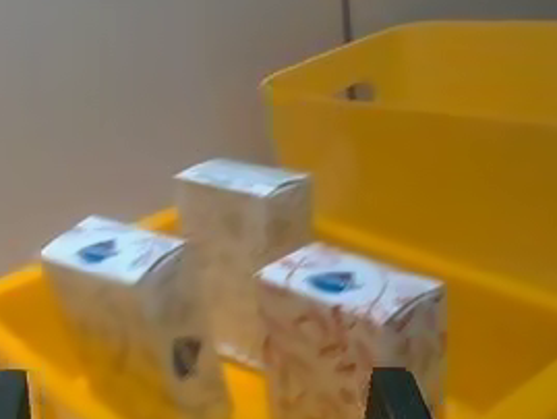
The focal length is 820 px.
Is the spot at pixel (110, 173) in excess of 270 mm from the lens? Yes.
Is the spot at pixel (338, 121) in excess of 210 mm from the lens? Yes.
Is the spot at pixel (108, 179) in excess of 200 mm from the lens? Yes.
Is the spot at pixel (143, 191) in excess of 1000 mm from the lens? No.
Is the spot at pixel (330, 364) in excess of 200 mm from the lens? Yes.
